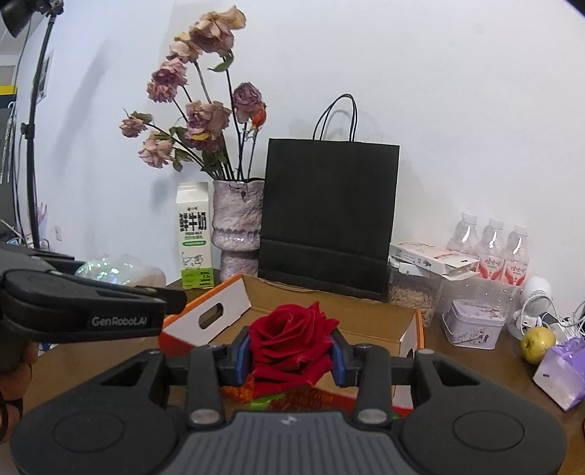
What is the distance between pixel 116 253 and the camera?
0.985 meters

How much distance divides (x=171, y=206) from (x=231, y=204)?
34.6cm

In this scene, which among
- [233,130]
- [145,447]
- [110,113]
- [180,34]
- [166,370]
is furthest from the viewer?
[110,113]

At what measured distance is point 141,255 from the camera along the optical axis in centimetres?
91.9

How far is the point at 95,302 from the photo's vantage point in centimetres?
9.3

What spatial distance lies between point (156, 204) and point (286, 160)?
52.3 centimetres

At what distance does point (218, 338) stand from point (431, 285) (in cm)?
39.1

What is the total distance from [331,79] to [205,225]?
0.428 m

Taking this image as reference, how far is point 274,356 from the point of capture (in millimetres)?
112

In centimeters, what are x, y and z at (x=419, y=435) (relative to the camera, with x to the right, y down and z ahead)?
(2.6, 4.0, 4.4)

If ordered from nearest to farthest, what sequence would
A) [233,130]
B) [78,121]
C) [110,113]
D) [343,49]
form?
[343,49], [233,130], [110,113], [78,121]

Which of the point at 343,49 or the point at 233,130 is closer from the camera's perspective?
the point at 343,49

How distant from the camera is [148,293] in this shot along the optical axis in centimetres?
14.6

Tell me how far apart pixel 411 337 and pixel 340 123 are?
45.1 centimetres

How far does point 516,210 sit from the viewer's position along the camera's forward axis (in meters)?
0.466

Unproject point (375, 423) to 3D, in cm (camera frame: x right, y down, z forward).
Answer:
(1.8, 4.0, 5.1)

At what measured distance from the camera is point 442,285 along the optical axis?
469 mm

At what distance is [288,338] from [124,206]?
101.3cm

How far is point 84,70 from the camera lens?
2.911 ft

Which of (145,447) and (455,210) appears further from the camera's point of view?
(455,210)

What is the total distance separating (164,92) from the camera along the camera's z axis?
51.0 cm

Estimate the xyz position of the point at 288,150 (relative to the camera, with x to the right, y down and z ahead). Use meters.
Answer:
(-0.008, -0.168, 0.529)

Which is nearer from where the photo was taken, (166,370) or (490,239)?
(166,370)
